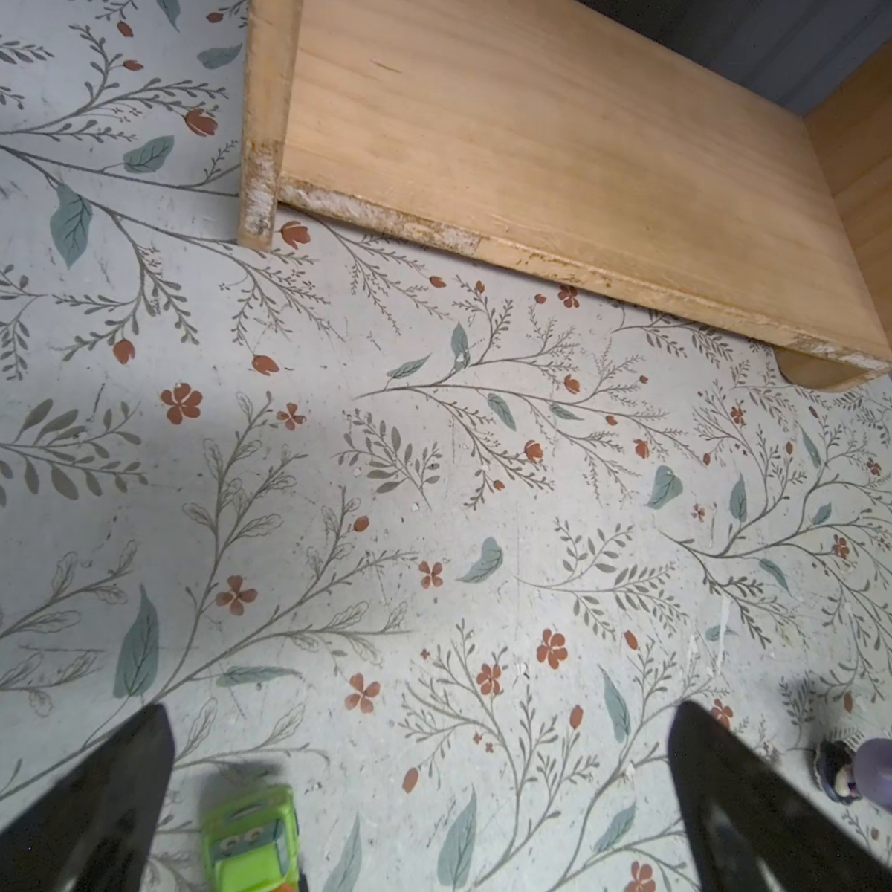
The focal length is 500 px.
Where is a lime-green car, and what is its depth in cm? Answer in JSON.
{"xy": [248, 831], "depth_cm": 15.8}
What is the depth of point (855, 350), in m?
0.30
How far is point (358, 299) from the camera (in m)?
0.26
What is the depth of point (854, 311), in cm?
31.2
